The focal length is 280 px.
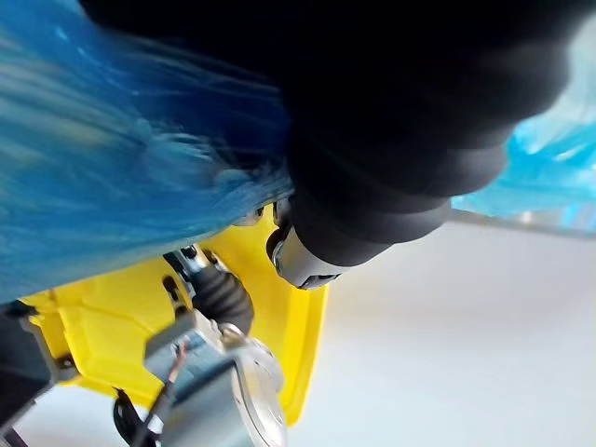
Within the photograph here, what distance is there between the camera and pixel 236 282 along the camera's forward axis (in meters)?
0.217

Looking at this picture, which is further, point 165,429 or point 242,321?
point 242,321

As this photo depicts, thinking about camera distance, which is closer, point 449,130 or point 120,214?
point 449,130

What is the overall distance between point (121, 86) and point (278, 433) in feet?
0.576

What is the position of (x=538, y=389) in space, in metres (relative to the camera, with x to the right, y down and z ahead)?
(0.242, 0.162, 0.290)

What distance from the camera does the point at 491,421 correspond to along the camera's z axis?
0.324 meters

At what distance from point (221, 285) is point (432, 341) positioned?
0.214m

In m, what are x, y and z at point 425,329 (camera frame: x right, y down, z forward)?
(0.118, 0.094, 0.276)

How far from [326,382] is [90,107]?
34.1cm

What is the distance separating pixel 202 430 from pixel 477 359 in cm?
26.5

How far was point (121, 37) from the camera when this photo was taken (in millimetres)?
70

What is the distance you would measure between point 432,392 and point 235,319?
0.823 feet

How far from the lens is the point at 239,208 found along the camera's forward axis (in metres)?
0.115

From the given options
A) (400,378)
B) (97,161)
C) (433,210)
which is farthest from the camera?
(400,378)

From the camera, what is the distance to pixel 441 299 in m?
0.256

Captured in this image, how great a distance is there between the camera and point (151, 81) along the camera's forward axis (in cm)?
7.9

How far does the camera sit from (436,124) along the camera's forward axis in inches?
1.84

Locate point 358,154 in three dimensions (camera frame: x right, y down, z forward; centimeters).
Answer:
(1.1, -1.6, 5.7)

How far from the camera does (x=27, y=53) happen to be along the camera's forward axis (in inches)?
3.13

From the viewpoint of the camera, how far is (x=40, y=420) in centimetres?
50.9

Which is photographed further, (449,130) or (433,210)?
(433,210)

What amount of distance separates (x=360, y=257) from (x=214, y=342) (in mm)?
125

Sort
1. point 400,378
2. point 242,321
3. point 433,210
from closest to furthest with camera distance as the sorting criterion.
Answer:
point 433,210, point 242,321, point 400,378
